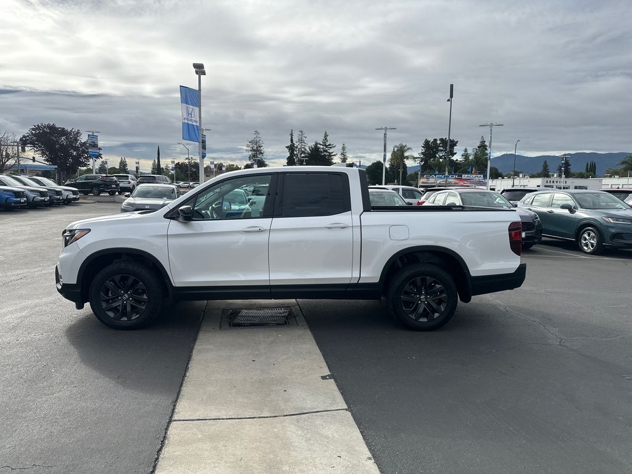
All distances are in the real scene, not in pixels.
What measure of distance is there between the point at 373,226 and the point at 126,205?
38.9 feet

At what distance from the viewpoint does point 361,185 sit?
5609 millimetres

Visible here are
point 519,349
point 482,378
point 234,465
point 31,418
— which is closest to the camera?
point 234,465

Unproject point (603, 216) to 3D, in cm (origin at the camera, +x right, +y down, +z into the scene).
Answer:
(723, -52, 1208)

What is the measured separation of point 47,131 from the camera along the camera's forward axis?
53469 mm

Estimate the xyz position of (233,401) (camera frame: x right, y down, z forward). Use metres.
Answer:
(-0.66, 1.31, 3.84)

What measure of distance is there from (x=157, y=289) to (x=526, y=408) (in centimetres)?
390

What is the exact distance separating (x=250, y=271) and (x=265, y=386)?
5.14 ft

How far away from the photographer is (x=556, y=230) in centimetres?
1331

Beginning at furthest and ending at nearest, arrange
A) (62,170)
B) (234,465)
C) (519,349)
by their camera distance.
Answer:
(62,170)
(519,349)
(234,465)

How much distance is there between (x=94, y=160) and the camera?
60.4 meters

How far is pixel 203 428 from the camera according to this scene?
342cm

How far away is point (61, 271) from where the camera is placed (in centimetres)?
554

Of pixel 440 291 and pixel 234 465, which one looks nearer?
pixel 234 465

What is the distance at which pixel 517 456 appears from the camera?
3.10m

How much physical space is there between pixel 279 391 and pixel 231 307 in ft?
9.13

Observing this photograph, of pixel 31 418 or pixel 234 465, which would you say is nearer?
pixel 234 465

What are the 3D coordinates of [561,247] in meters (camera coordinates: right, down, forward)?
(6.99, 0.31, 13.67)

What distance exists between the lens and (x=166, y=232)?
17.7 ft

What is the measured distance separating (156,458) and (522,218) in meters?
11.2

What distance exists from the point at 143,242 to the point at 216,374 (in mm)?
1878

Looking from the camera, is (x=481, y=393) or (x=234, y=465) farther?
(x=481, y=393)

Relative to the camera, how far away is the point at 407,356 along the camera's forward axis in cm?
484
